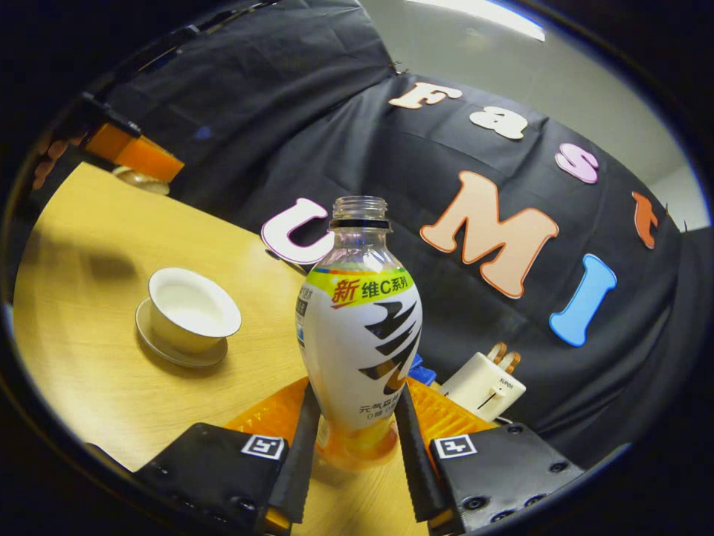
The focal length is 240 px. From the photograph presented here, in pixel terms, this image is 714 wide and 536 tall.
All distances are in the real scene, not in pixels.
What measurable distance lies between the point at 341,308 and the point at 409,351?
0.041 m

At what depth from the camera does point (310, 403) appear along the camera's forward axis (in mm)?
101

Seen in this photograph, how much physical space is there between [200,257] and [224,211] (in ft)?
1.909

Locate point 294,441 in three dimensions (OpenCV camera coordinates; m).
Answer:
(-0.025, 0.076, 0.067)

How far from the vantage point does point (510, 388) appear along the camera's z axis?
31.5 centimetres

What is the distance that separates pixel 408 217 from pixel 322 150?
483 millimetres

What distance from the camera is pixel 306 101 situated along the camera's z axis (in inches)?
32.79

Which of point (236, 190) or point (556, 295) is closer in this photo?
point (556, 295)

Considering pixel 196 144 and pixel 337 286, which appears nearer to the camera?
pixel 337 286

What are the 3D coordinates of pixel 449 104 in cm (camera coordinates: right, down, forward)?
(38.6, -79.1, 72.0)

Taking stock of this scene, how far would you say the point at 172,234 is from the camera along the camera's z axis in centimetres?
38.7

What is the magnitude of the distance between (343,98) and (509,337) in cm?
130.4

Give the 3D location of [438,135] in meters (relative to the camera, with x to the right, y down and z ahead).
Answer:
(0.308, -0.576, 0.739)

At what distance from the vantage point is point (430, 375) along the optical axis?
0.530 meters

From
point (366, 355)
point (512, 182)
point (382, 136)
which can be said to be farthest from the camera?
point (382, 136)

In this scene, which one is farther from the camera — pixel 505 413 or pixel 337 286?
pixel 505 413

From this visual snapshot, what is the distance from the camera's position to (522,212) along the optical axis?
0.615m

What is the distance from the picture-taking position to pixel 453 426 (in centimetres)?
7.5

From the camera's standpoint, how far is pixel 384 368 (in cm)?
9.3

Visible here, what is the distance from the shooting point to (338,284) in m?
0.095

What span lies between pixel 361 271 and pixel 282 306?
0.377 meters

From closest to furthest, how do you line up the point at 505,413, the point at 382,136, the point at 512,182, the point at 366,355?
the point at 366,355 → the point at 505,413 → the point at 512,182 → the point at 382,136

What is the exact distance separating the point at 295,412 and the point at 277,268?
61.2 centimetres
